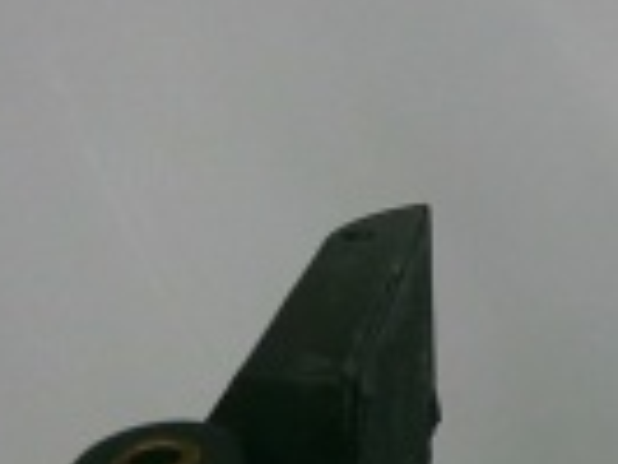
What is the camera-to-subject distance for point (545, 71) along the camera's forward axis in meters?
0.274

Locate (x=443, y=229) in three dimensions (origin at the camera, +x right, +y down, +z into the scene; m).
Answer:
(0.034, -0.001, 0.252)

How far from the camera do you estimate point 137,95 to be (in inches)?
10.69

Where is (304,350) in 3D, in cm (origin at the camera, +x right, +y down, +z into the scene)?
(0.0, 0.9, 8.3)

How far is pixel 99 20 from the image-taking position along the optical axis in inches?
11.13

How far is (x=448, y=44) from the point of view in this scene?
279 mm

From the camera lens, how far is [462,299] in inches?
9.57

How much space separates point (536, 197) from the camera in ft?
0.838

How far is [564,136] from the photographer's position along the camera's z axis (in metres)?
0.264

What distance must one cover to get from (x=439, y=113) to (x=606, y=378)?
3.28 inches

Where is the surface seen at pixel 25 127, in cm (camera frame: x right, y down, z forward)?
(-6.5, -2.5, 26.7)

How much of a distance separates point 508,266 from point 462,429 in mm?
43

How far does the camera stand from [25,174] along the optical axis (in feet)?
0.858

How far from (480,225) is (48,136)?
0.348ft

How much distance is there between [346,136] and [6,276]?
8.4 centimetres

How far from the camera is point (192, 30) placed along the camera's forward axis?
0.923 feet

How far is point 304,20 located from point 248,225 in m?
0.064
